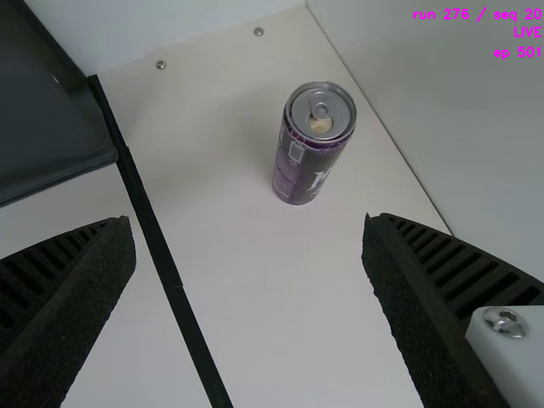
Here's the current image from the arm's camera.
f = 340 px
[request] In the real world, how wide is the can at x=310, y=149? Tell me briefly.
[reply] Somewhere near 55 millimeters.
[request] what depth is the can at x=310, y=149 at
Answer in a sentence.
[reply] Its depth is about 252 millimeters.
